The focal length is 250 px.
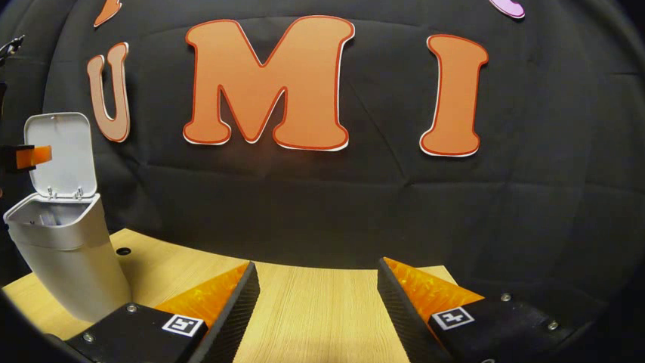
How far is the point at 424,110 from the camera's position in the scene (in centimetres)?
43.8

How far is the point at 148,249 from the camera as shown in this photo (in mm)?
581

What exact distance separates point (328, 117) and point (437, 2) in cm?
40.9

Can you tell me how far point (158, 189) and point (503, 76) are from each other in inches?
36.80

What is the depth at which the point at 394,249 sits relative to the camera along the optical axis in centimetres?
58.7

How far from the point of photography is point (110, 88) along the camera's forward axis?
16.28 inches

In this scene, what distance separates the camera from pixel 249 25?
0.385m

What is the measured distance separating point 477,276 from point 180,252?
3.106 feet

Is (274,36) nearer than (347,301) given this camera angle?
Yes

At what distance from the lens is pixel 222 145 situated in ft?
1.575

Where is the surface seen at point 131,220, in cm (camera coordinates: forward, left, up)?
(60.0, 61.3, -16.6)

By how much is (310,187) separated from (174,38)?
519 millimetres

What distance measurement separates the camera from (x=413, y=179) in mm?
496

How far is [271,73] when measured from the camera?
41.5cm

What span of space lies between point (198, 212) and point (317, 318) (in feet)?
1.352

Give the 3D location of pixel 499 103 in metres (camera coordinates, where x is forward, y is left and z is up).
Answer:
(0.423, -0.417, 0.189)

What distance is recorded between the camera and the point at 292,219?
555mm

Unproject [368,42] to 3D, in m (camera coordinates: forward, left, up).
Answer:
(0.392, -0.096, 0.302)

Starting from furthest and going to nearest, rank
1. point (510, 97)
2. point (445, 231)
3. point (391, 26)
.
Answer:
point (445, 231), point (510, 97), point (391, 26)

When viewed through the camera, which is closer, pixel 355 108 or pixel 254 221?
pixel 355 108

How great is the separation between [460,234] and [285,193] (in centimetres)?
46.7

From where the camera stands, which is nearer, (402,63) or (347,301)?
(402,63)

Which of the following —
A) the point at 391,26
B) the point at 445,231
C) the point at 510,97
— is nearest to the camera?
the point at 391,26
